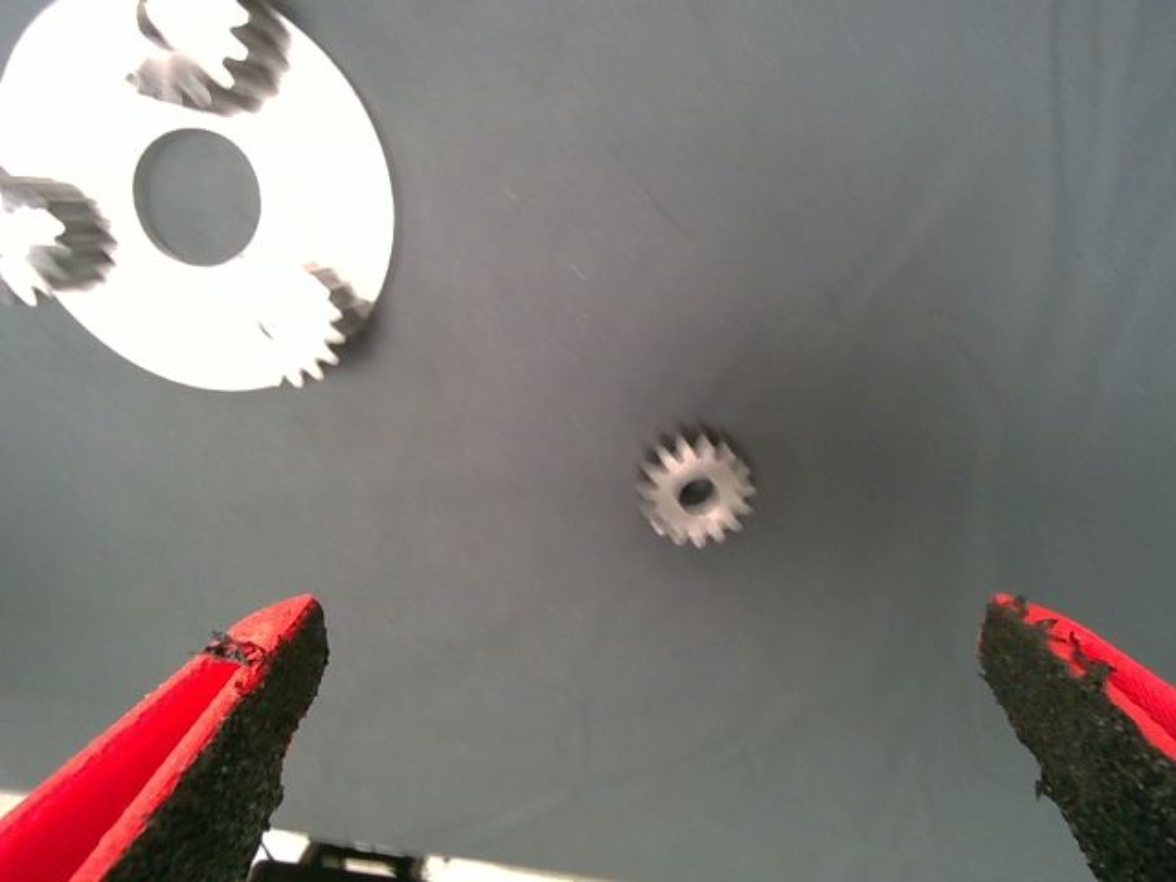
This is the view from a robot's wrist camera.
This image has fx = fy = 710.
In this image, is the smaller gear at (695, 487) narrower than 8.3 centimeters? Answer yes or no.
Yes
What's the depth to the smaller gear at (695, 487)? Use cm. Just the number.
26.4
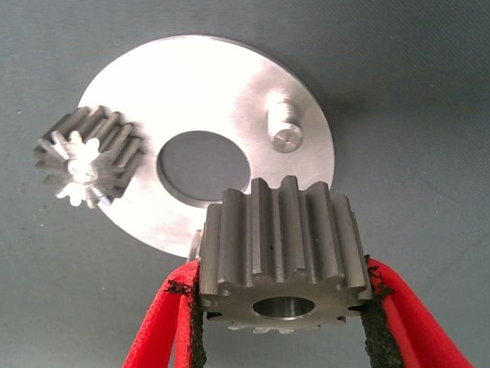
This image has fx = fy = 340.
What's the depth to the round metal plate? Use cm. Just the number.
15.6
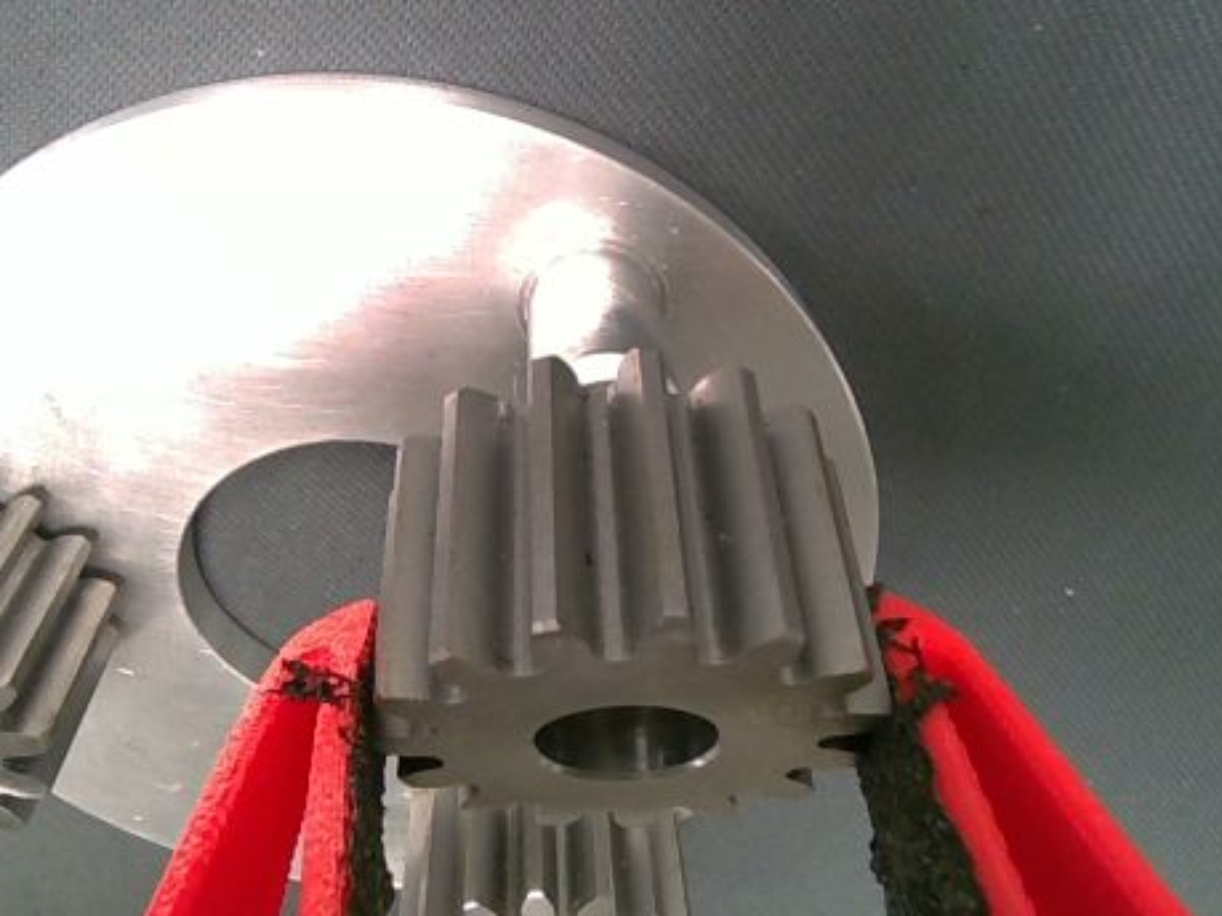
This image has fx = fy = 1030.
What's the depth to the smaller gear at (523, 909)? Use cm. Just the number.
12.9
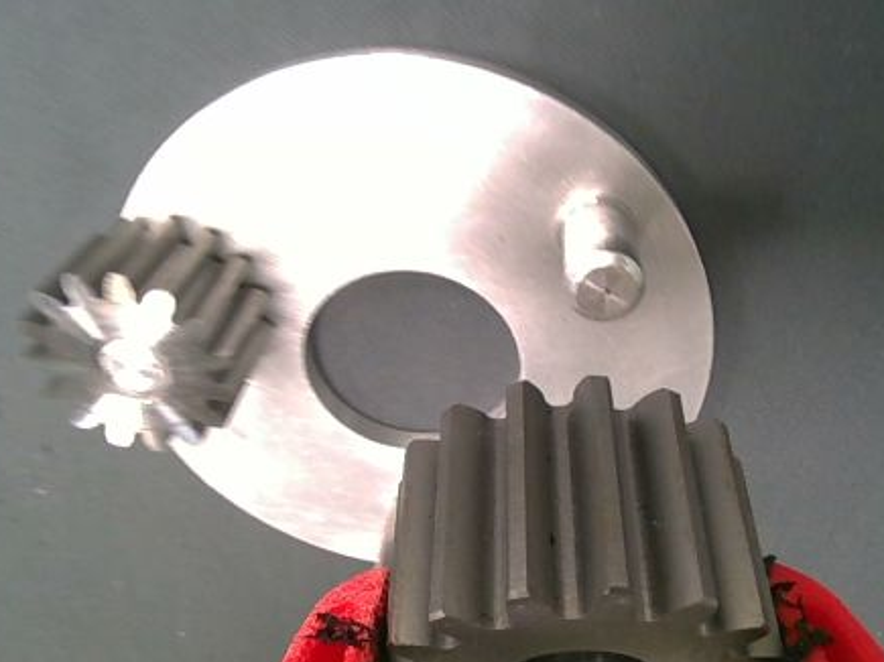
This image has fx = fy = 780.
What's the depth to the round metal plate? Use cm. Just the number.
15.3
